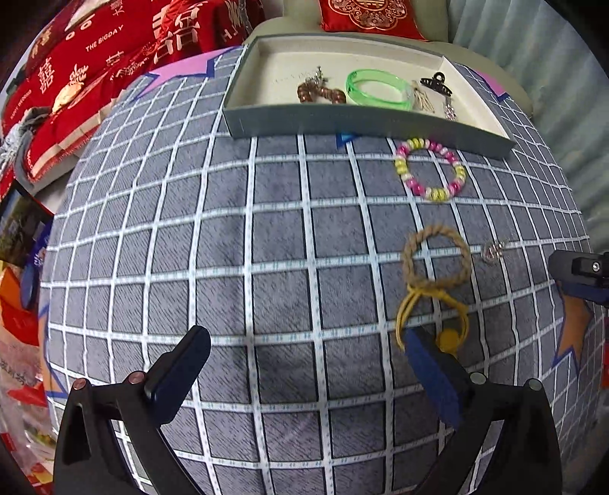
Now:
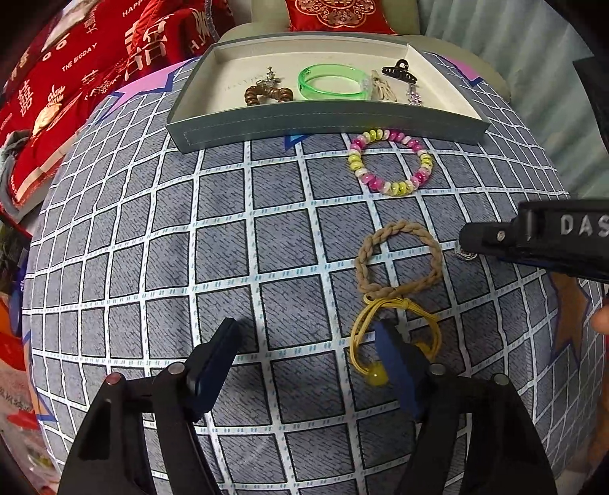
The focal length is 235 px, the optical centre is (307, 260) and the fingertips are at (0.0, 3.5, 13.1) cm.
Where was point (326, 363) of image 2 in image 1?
[372, 344]
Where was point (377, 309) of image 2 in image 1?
[418, 297]
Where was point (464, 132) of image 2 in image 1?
[492, 148]
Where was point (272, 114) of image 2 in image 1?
[326, 113]
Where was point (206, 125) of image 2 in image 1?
[262, 115]
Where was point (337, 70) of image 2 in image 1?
[381, 76]
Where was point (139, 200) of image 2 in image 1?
[187, 180]
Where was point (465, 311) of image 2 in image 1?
[486, 308]
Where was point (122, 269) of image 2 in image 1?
[168, 246]
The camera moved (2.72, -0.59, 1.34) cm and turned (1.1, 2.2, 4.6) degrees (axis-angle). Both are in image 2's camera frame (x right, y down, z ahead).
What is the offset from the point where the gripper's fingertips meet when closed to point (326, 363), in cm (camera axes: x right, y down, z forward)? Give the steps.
Same point in image 1: (372, 344)
Lens distortion: too large to triangulate
Depth by eye: about 11.6 cm
Right of the camera: about 1.0 cm
Down from the camera: about 5.4 cm
From the fingertips = (right, down, depth) - fingertips = (1.0, 5.4, 11.6) - (0.0, 3.5, 13.1) = (1.0, 1.9, -1.5) cm
Would closing now pinch that exact spot? maybe
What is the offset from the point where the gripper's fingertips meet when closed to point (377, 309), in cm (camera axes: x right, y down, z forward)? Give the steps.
Same point in image 1: (418, 297)
Lens distortion: too large to triangulate
Depth by eye: about 12.3 cm
Right of the camera: about 3.9 cm
Down from the camera: about 2.7 cm
From the fingertips = (right, down, depth) - fingertips = (3.9, 2.7, 12.3) - (0.0, 3.5, 13.1) = (3.9, -0.8, -0.8) cm
Would closing now pinch that exact spot? maybe
